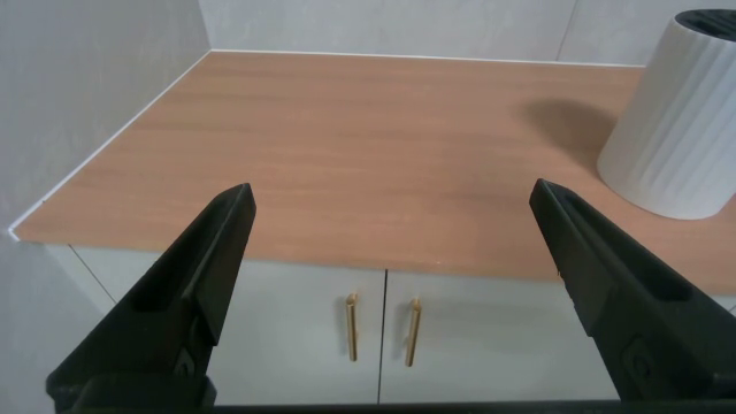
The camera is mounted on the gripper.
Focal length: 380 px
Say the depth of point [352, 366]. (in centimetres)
About 61.6 centimetres
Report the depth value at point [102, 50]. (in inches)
About 21.0 inches
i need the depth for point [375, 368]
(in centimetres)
About 62.0 centimetres
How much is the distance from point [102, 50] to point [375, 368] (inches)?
About 24.9 inches
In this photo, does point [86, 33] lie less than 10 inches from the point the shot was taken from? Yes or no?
No
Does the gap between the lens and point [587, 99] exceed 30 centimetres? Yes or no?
Yes
